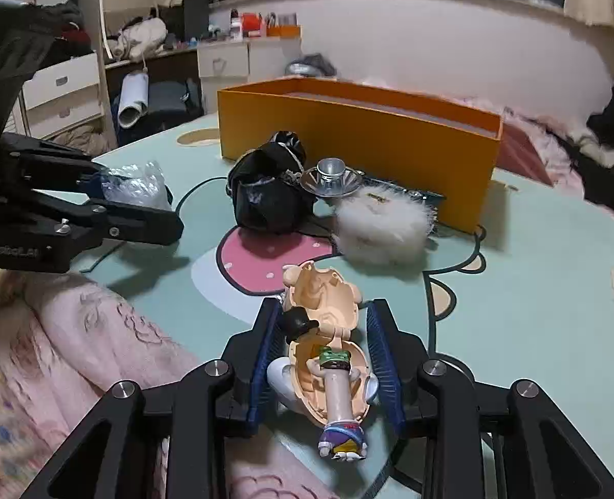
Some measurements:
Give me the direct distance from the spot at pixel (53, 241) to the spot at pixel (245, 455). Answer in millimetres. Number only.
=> 96
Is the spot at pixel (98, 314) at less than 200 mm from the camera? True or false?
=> True
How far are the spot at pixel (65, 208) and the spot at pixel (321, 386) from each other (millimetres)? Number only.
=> 118
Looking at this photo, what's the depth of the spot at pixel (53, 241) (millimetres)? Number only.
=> 86
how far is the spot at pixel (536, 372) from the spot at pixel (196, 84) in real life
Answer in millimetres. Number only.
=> 1926
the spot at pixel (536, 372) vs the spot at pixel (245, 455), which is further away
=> spot at pixel (536, 372)
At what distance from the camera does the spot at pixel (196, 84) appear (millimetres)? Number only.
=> 1568
